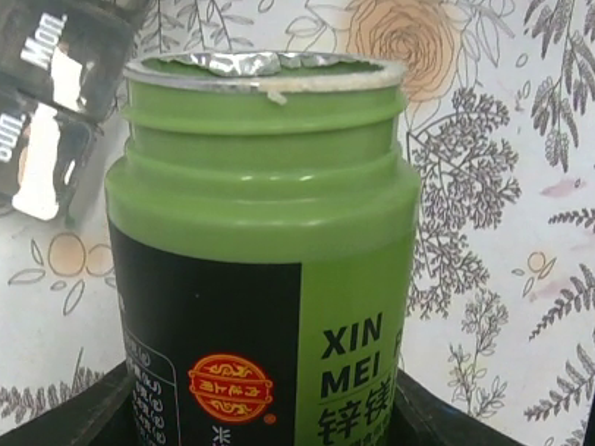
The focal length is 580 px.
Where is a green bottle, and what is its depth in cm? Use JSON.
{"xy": [265, 191], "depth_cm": 7.2}
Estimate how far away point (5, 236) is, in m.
0.167
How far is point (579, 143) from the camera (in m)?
0.210
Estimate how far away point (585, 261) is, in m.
0.213
